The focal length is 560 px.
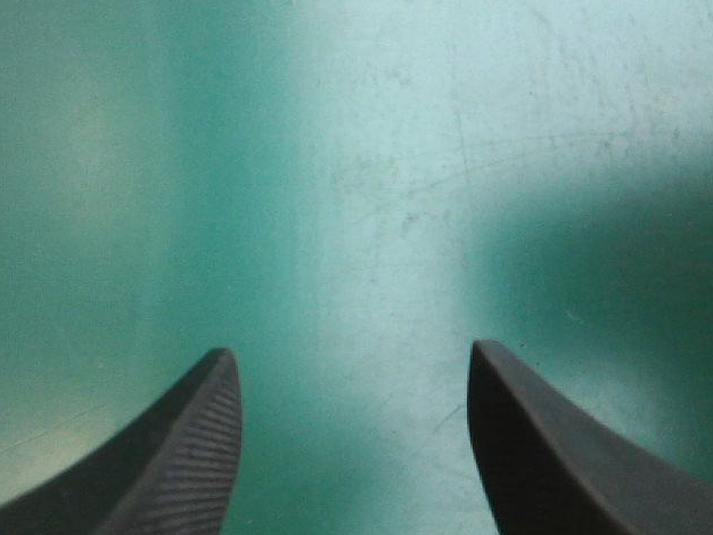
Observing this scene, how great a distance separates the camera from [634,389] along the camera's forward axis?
0.264 m

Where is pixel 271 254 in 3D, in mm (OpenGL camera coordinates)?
(-41, 6, -274)

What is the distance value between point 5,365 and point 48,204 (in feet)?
0.256

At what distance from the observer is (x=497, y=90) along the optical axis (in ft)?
0.998

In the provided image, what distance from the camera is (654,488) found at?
68 millimetres

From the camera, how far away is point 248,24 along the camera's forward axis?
31.0 cm

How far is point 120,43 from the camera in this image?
0.997 feet

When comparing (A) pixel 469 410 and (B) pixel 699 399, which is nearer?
(A) pixel 469 410

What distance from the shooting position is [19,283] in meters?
0.265

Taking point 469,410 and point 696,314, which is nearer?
point 469,410

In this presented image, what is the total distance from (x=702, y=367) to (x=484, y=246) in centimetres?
11.2

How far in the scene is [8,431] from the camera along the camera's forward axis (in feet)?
0.810

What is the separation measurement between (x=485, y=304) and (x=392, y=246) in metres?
0.052

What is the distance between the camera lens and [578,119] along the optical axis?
30.1 centimetres

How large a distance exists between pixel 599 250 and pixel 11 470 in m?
0.284

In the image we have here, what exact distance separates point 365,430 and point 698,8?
0.303 meters

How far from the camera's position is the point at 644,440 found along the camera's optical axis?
0.258m

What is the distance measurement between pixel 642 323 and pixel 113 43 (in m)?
0.309

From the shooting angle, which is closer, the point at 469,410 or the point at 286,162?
the point at 469,410

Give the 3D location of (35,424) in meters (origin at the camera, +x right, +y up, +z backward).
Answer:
(-0.139, -0.068, -0.248)

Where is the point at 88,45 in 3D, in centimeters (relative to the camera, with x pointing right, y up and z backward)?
(-14.7, 12.2, -30.3)
